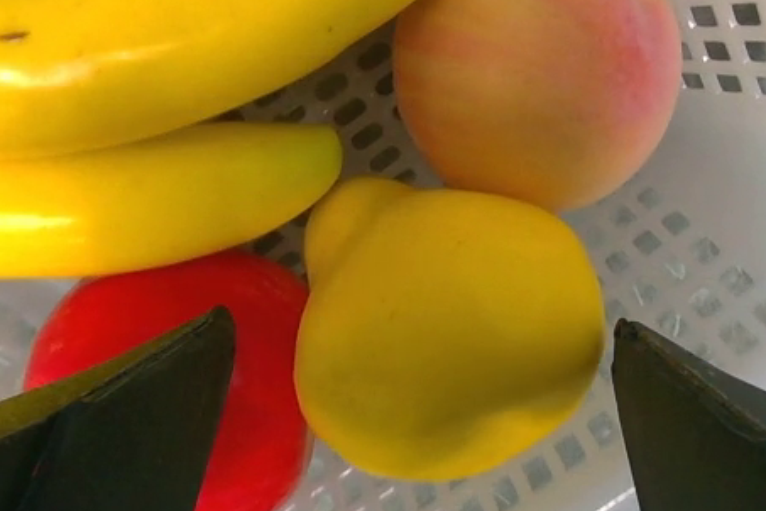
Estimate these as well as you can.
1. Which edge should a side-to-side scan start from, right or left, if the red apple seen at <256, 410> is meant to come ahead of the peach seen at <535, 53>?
Left
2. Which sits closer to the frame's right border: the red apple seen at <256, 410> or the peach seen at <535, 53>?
The peach
